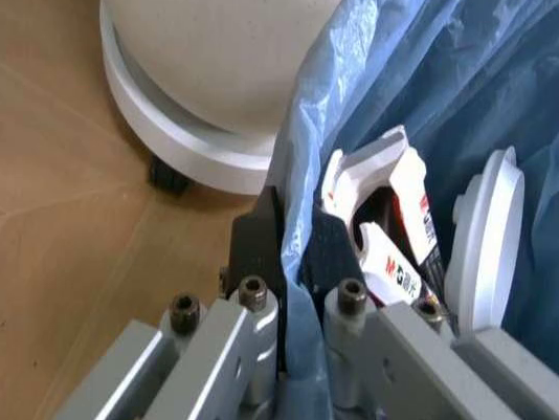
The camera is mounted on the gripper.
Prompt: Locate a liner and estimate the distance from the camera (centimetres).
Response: (425, 70), 19.0 centimeters

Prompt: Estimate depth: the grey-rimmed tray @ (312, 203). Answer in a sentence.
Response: I can't see the grey-rimmed tray here.

